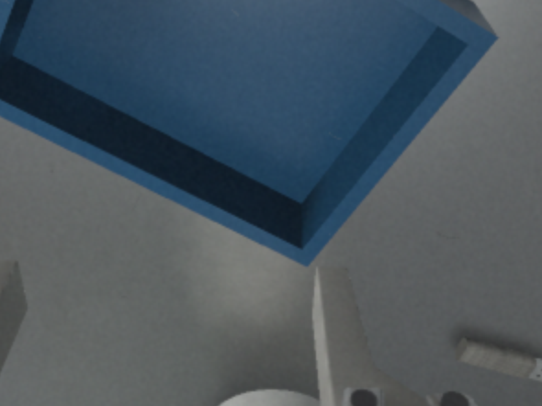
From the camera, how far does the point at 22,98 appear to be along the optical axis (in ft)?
0.871

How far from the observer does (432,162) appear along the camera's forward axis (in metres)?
0.313

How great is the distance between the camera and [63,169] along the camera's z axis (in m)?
0.320

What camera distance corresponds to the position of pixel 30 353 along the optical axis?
0.393 metres

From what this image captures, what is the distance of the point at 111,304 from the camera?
1.208 feet

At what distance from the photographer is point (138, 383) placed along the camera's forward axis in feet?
1.326

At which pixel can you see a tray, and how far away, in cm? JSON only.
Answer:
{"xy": [212, 26], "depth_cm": 27.5}

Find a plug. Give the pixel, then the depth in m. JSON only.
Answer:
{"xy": [504, 360], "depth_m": 0.371}

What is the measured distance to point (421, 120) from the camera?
25.8 centimetres
